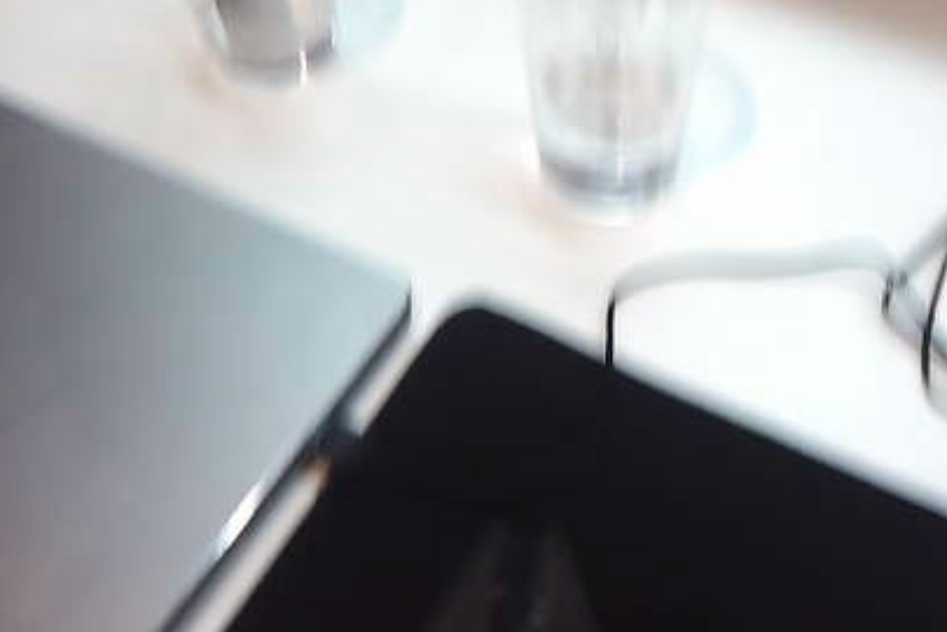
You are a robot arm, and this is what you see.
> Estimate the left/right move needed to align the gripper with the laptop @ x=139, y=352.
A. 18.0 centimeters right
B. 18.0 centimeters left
B
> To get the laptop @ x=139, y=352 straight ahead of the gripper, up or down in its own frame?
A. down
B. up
A
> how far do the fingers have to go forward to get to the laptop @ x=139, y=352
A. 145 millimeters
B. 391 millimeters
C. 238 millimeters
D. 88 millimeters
C
